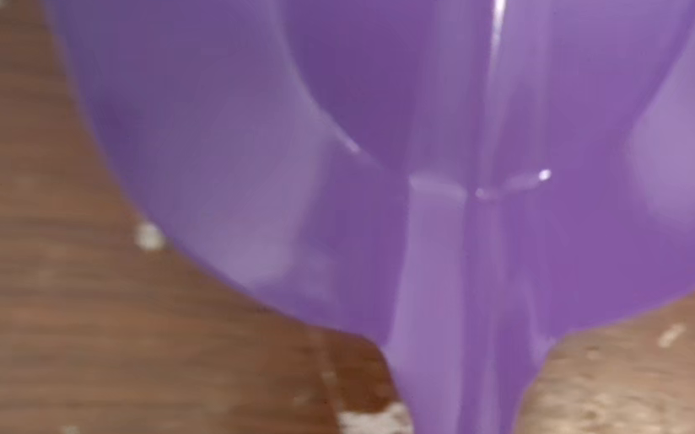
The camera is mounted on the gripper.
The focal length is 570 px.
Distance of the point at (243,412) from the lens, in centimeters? 9.2 cm
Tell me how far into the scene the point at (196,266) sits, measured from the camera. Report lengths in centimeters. 8.8 cm
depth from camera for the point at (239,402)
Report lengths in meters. 0.092 m
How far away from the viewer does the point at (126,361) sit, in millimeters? 92 mm
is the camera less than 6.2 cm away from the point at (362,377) No
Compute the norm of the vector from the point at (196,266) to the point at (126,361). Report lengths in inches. 0.7 in
